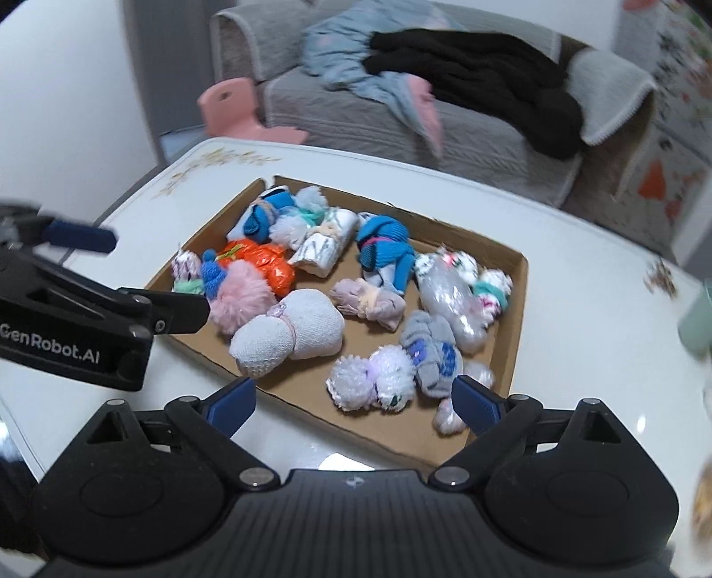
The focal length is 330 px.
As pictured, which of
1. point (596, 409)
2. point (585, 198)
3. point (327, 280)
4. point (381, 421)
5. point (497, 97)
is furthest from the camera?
point (585, 198)

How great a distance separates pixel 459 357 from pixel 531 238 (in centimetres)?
24.4

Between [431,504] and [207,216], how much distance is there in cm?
43.8

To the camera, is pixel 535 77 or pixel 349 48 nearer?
pixel 535 77

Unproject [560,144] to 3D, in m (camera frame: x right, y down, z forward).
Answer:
(0.615, -0.477, 0.764)

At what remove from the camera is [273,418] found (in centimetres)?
24.6

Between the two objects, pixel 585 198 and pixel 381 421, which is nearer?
pixel 381 421

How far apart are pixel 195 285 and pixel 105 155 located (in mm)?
1256

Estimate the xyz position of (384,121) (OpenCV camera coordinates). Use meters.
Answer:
(0.100, -0.609, 0.980)

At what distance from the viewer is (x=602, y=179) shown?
835 mm

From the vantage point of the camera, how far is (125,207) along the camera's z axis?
0.426 m

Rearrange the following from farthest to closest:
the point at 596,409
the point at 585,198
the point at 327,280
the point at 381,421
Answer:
the point at 585,198, the point at 327,280, the point at 381,421, the point at 596,409

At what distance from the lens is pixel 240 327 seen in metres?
0.258

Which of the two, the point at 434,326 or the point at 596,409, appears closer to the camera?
the point at 596,409

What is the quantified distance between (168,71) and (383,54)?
1400mm

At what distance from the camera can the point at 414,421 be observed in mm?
240

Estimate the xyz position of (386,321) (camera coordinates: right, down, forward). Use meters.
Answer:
(0.027, 0.014, 0.276)

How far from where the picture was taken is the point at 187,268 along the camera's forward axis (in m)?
0.270

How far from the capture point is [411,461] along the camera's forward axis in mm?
194

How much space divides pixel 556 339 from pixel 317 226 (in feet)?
0.882

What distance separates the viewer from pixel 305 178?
0.448 meters

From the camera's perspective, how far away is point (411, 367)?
23.3 centimetres

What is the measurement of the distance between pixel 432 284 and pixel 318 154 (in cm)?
33.4
